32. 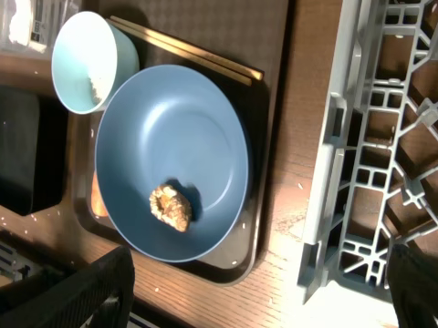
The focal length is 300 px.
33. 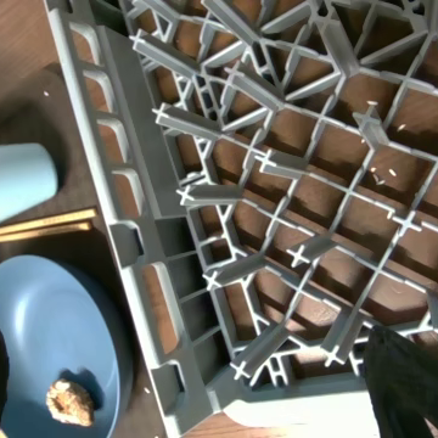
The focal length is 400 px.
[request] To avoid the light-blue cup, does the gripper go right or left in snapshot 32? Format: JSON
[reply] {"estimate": "right"}
